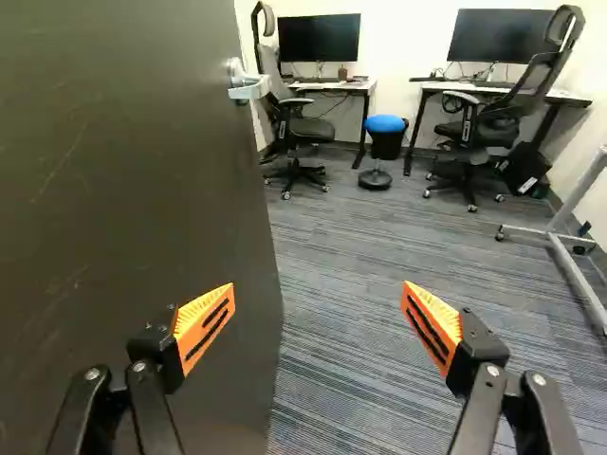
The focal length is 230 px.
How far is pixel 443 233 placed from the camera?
162.8cm

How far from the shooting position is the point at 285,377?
3.111 ft

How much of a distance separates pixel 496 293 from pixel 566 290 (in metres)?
0.41

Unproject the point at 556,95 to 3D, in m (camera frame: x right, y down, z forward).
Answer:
(1.897, -1.108, 1.662)

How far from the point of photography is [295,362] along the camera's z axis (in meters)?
0.99

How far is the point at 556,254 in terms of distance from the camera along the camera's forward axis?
1423 mm

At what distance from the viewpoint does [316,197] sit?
2.05 meters

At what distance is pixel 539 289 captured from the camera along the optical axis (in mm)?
1233

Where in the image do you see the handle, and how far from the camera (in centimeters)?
(248, 88), 43.2 centimeters

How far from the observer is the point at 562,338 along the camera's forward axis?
1018 mm

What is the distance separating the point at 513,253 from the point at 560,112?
5.188 ft

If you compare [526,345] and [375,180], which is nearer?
[526,345]

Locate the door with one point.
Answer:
[124, 189]

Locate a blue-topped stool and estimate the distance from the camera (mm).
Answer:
(385, 124), 1748 mm

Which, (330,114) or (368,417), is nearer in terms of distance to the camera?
(368,417)

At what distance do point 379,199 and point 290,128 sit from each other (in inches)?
37.72

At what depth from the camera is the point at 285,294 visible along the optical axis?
49.68 inches

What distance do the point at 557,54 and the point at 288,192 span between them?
1.91 m

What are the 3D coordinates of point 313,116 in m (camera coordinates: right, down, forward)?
(0.030, -1.569, 2.882)

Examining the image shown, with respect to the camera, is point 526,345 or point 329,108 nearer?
point 526,345
